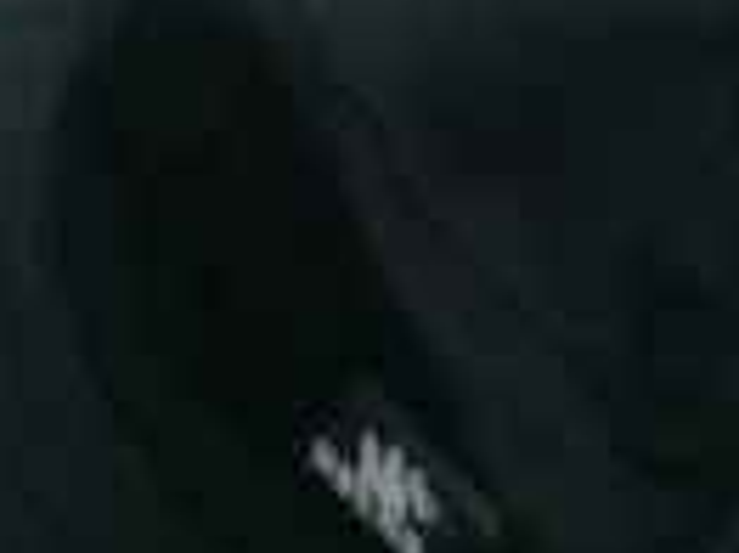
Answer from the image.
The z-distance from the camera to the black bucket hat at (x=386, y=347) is 19.0 centimetres.
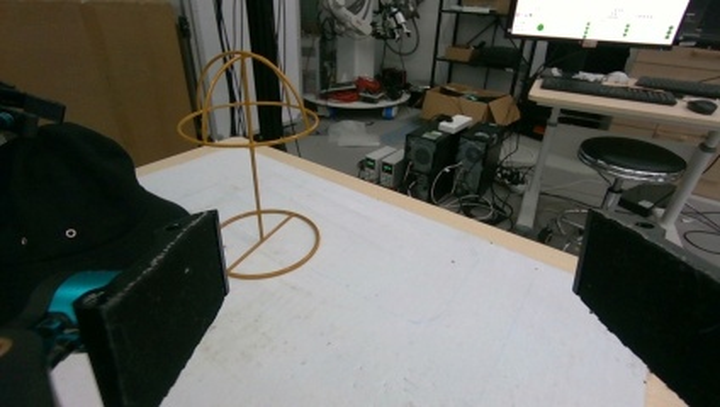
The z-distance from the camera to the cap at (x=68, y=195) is 43.5 centimetres.
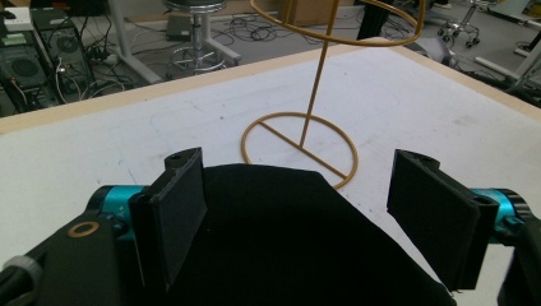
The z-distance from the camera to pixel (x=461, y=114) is 50.3 centimetres.
